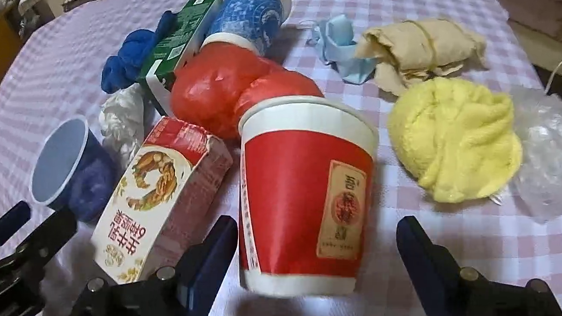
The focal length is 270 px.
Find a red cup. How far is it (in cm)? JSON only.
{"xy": [307, 192], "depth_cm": 9.7}
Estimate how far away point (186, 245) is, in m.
0.14
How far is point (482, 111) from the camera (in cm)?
11.0
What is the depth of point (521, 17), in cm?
37.8
